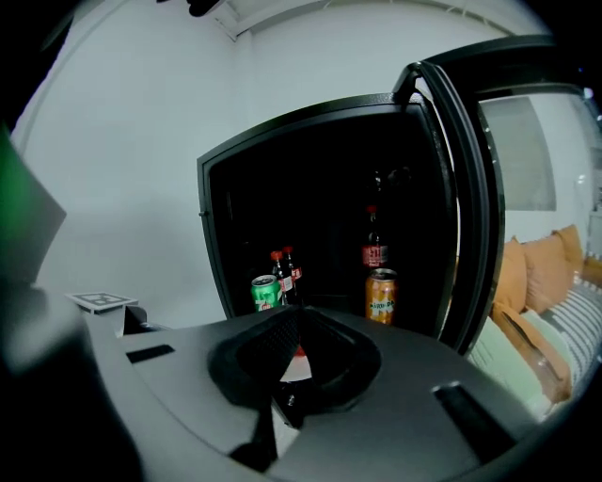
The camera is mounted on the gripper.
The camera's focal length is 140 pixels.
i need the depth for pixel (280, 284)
I'd estimate 12.6 inches.

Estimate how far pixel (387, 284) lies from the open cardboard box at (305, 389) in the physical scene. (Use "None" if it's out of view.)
None

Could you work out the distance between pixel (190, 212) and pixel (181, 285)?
Estimated: 11.4 inches.

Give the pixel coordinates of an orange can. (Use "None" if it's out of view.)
(382, 294)

